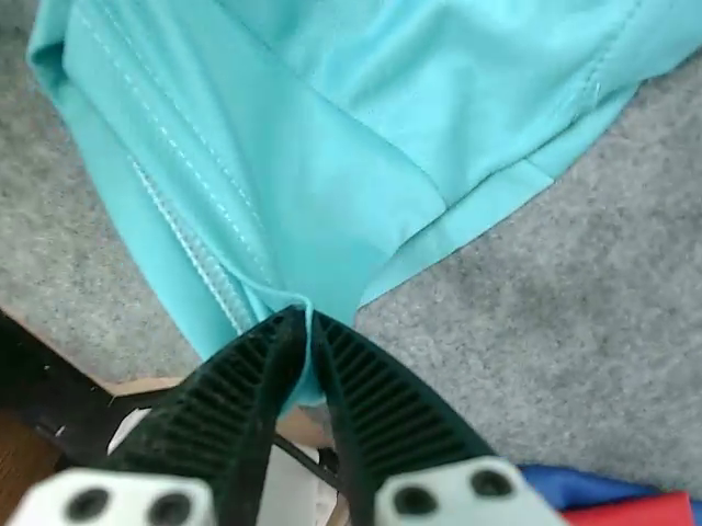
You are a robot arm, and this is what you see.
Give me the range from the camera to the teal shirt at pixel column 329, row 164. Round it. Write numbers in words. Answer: seventeen centimetres
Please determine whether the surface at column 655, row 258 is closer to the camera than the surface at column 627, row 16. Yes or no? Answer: no
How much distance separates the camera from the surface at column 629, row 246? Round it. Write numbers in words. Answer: eighteen centimetres
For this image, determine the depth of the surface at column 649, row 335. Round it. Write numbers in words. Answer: twenty centimetres
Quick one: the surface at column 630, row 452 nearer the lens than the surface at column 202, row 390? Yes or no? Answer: no
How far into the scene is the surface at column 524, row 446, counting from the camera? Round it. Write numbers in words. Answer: twenty-two centimetres
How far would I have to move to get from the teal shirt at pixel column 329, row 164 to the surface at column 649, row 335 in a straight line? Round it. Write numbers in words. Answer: fourteen centimetres
